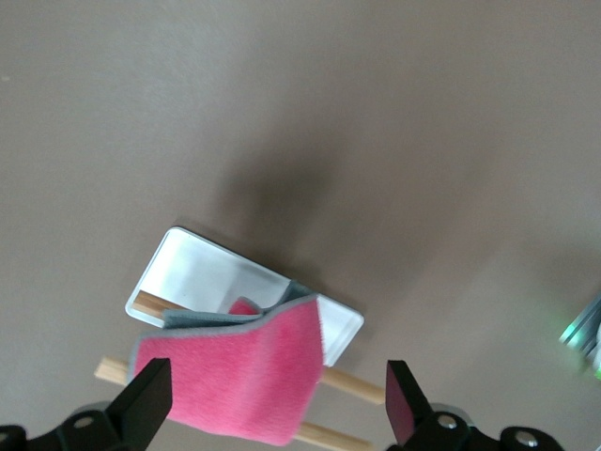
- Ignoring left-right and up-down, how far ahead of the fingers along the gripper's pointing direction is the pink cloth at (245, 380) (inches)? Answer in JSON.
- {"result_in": 3.7}
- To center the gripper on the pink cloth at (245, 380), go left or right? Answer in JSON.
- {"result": "left"}
